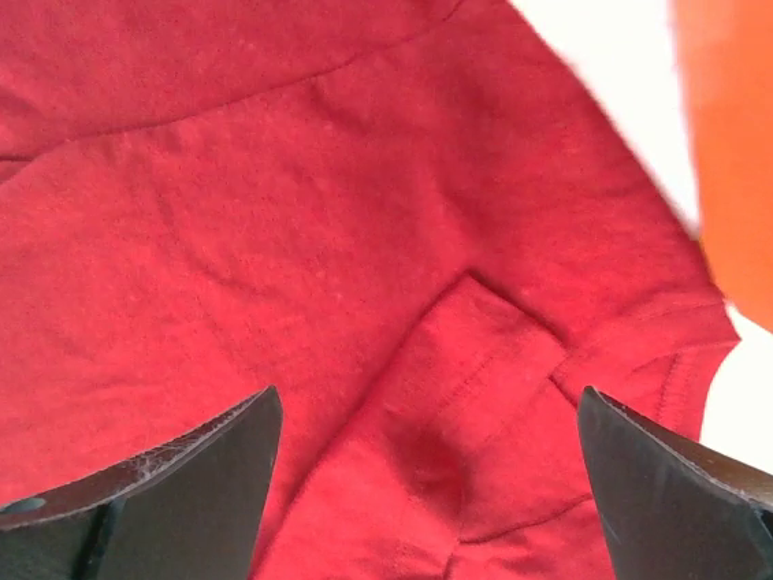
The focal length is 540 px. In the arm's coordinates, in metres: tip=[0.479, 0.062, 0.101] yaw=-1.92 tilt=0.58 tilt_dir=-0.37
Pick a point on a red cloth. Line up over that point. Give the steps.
Red cloth: pixel (413, 235)
Going straight down, the gripper lands at: (425, 321)
Error right in the picture ≈ -0.005 m
Error up in the picture ≈ 0.038 m
Picture right, in the arm's axes = (cos(yaw), sin(yaw)) = (cos(-1.92), sin(-1.92)) = (-0.342, -0.940)
Picture up, in the arm's axes = (-sin(yaw), cos(yaw)) = (0.940, -0.342)
Move = error right × picture right + error up × picture up = -0.005 × (-0.342, -0.940) + 0.038 × (0.940, -0.342) = (0.037, -0.008) m
Goal = tip + move = (0.479, 0.062) + (0.037, -0.008) = (0.516, 0.054) m
Distance to move = √(0.037² + (-0.008)²) = 0.038 m
Lined up before moving (within 0.02 m)? 0.038 ≥ 0.02, so no
